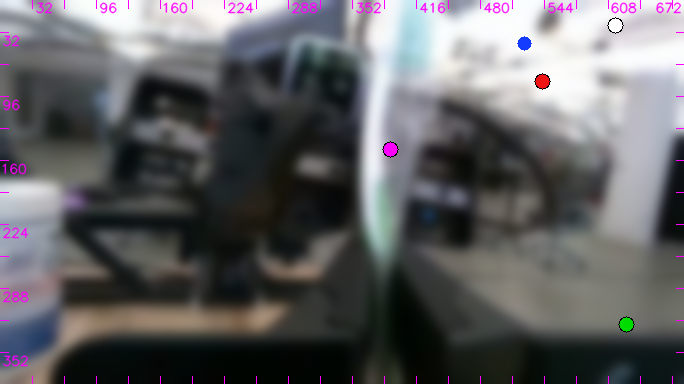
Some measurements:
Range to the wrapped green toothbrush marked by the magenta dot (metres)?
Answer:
About 0.10 m.
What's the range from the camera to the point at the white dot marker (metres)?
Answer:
About 4.90 m.
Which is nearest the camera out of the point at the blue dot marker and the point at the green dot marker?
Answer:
The point at the green dot marker.
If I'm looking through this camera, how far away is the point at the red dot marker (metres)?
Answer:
About 5.39 m.
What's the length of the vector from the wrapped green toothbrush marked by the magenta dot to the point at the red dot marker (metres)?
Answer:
About 6.18 m.
